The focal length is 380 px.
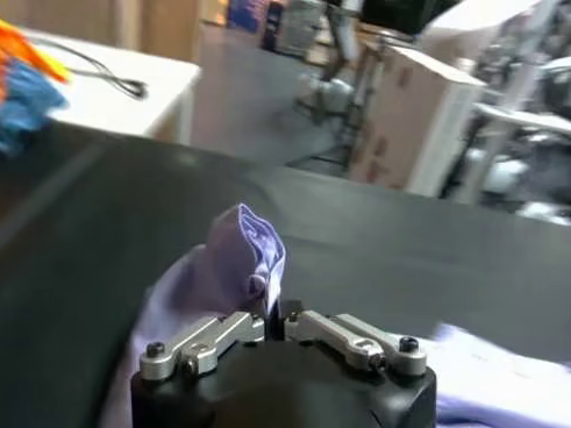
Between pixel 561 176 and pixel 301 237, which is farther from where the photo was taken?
pixel 561 176

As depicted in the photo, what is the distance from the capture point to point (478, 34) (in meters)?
2.218

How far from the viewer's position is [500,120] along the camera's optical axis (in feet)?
4.527

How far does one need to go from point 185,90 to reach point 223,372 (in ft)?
3.105

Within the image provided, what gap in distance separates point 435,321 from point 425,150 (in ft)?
3.485

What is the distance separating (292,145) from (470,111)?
1.846 meters

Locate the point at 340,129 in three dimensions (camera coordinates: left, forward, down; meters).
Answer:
(-0.483, 3.485, -0.757)

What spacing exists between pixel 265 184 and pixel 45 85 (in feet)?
1.154

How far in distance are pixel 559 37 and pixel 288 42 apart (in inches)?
165.78

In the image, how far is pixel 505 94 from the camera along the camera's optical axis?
1.376 meters

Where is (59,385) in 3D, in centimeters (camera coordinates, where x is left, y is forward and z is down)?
(15.5, 24.9, 11.8)

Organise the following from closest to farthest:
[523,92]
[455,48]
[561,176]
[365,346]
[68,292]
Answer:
[365,346], [68,292], [523,92], [455,48], [561,176]

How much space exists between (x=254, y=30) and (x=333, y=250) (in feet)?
23.689

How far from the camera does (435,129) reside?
131.1 centimetres

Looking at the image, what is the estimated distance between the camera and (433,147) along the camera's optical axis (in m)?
1.343

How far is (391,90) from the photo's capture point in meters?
1.718

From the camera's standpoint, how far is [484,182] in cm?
163.5

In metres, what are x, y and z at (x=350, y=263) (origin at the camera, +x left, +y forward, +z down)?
(-0.073, 0.444, 0.056)

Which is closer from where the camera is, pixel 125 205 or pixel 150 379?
pixel 150 379

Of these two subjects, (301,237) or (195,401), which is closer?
(195,401)

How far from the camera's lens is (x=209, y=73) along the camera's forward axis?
4381mm

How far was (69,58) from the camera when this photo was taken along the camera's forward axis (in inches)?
35.35

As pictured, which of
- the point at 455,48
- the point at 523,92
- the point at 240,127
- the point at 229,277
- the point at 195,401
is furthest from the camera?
the point at 240,127
